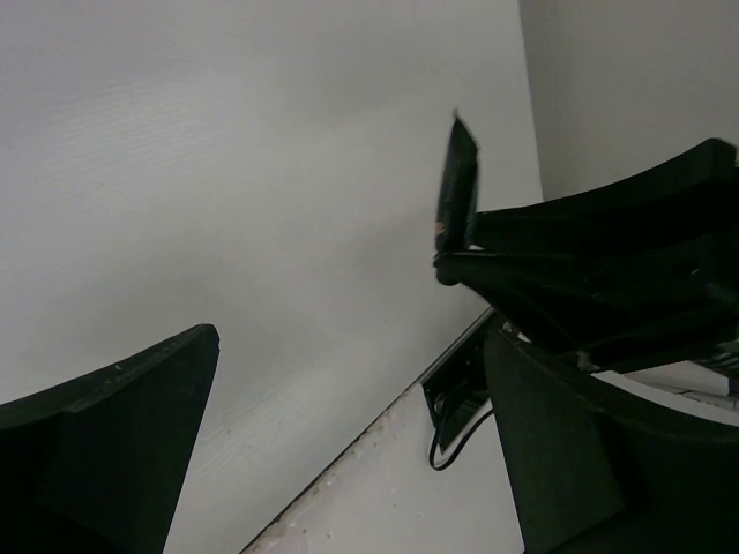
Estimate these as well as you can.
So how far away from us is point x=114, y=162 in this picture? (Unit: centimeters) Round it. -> 28 centimeters
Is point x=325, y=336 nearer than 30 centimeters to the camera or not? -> No
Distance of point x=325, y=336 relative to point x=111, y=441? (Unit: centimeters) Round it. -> 33 centimeters
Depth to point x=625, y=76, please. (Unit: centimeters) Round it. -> 59 centimeters
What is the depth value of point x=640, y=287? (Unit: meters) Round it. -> 0.17 meters
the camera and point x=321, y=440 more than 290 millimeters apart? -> Yes
